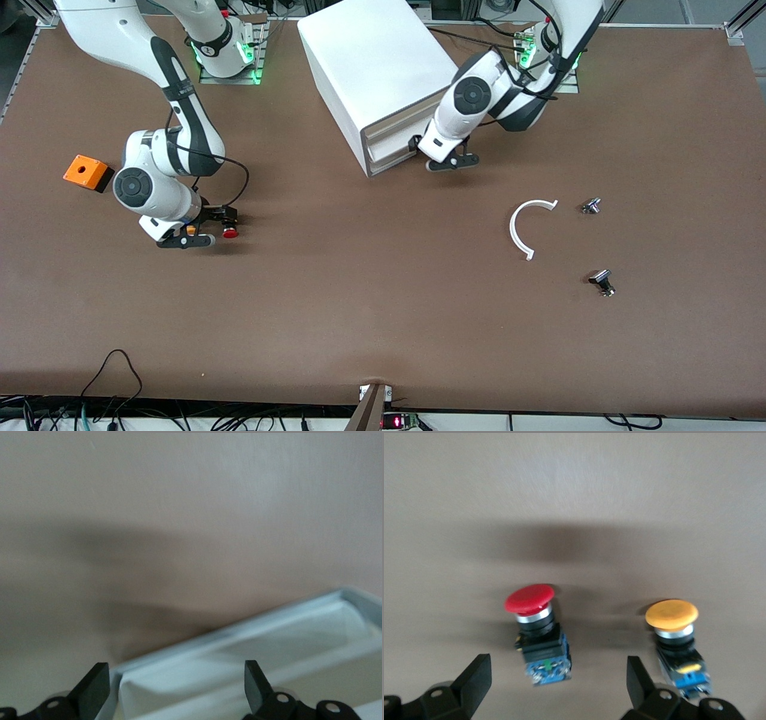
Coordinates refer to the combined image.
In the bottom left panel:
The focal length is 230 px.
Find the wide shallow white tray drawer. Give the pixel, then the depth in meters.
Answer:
(250, 653), 0.233 meters

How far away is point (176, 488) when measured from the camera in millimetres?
207

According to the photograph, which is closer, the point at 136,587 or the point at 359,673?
the point at 359,673

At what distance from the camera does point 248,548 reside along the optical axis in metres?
0.229

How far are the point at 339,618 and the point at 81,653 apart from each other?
0.277 m

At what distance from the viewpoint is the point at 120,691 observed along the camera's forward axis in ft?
0.786

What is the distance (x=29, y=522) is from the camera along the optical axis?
0.211m

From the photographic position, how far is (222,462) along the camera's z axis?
0.662ft

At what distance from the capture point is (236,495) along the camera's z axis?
212 mm

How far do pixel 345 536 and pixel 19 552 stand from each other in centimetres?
32.1

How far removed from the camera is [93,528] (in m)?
0.216

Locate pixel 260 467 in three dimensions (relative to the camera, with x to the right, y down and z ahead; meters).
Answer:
(0.060, -0.099, 0.205)

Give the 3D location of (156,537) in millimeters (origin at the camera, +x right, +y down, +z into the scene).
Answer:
(-35, -40, 221)

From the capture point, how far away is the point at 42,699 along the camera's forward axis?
0.282 metres

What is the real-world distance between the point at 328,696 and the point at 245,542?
5.84 inches

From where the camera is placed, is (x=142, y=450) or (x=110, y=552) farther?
(x=110, y=552)

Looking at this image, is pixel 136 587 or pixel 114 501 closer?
pixel 114 501

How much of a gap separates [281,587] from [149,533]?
5.79 inches
